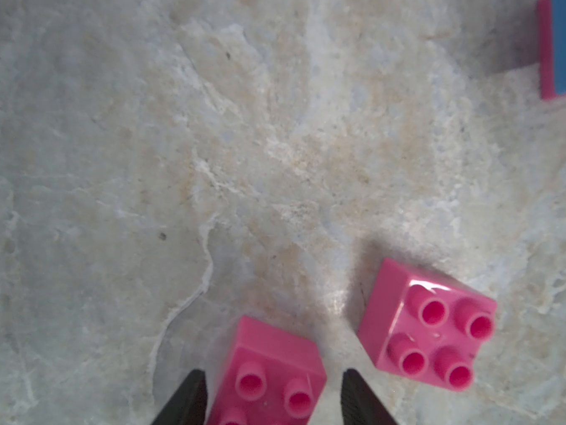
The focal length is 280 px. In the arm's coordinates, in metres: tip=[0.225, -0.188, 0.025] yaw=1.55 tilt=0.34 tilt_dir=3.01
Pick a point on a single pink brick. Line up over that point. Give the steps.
Single pink brick: pixel (265, 395)
Spot straight below the gripper: (275, 379)
Gap right in the image ≈ -0.003 m
Gap up in the image ≈ 0.001 m
Image right, in the arm's axes = (cos(yaw), sin(yaw)) = (cos(1.55), sin(1.55)) = (0.021, 1.000)
Image up, in the arm's axes = (-sin(yaw), cos(yaw)) = (-1.000, 0.021)
Move = gap right × image right + gap up × image up = -0.003 × (0.021, 1.000) + 0.001 × (-1.000, 0.021) = (-0.001, -0.003) m
New position = tip + move = (0.225, -0.188) + (-0.001, -0.003) = (0.224, -0.191) m
Distance to move = √((-0.001)² + (-0.003)²) = 0.003 m
Already lined up (within 0.02 m)? 0.003 < 0.02, so yes
